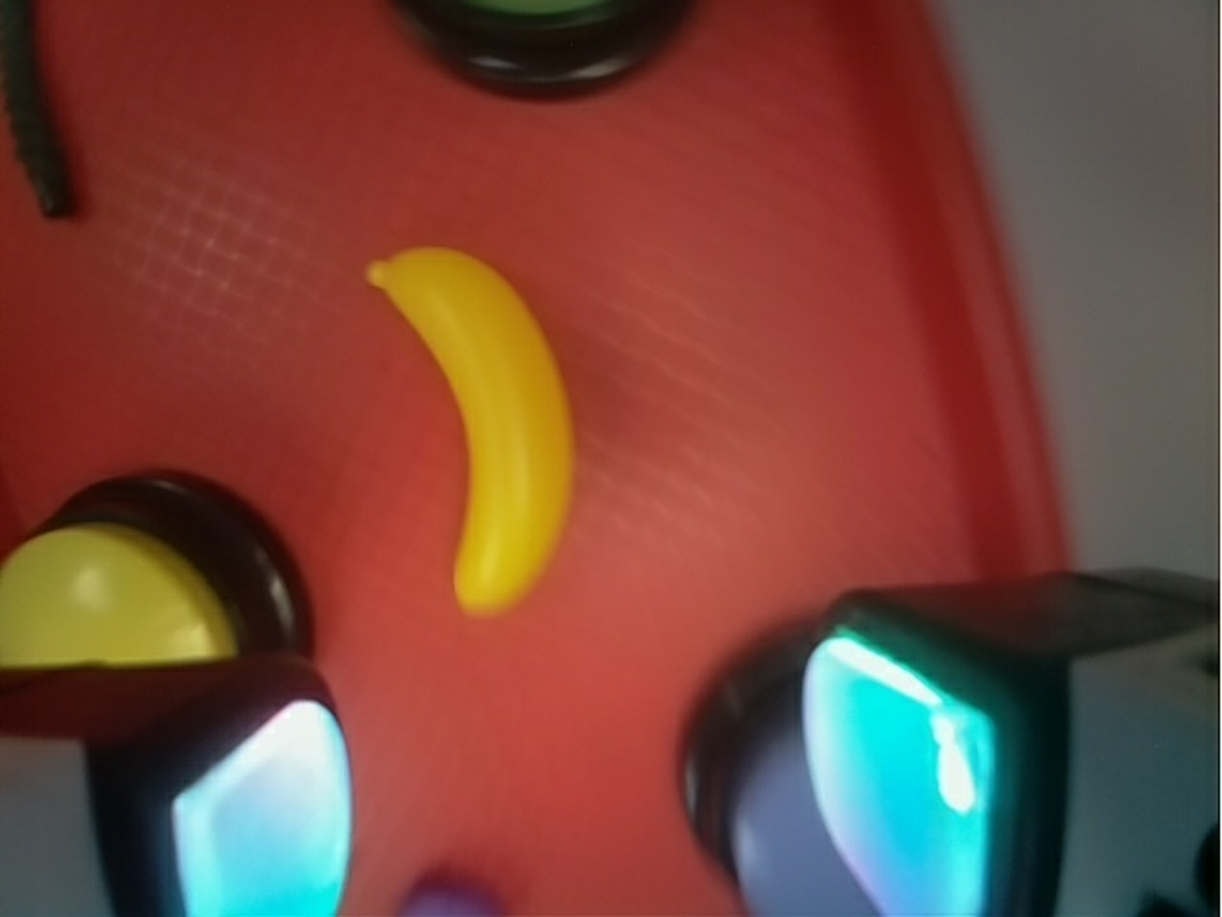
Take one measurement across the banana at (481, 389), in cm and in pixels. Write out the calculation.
Real span ~ 8.0 cm
Edge pixels: (442, 249), (536, 582)
Apparent span = sqrt((536 - 442)**2 + (582 - 249)**2) = 346 px
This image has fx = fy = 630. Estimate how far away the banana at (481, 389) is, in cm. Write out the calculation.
Depth = focal length * real span / apparent span = 630 * 8.0 / 346 = 14.6 cm
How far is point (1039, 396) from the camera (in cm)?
16.0
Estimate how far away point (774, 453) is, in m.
0.163
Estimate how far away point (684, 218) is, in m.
0.155
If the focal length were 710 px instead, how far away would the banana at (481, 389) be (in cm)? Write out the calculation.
Depth = focal length * real span / apparent span = 710 * 8.0 / 346 = 16.4 cm
